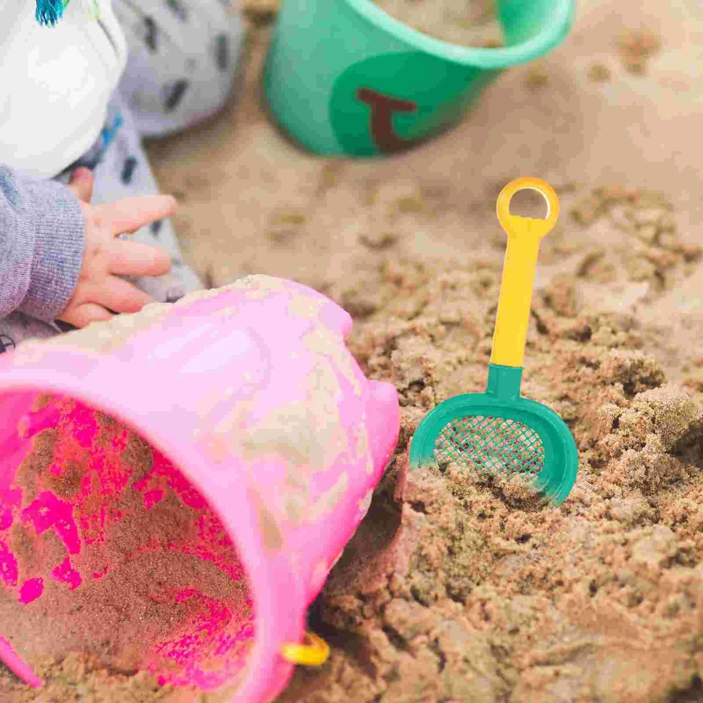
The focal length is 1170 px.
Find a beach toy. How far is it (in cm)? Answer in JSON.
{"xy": [502, 403], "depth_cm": 65.9}
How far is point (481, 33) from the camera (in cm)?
91.7
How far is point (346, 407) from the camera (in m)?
0.613
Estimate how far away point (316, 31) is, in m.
0.833
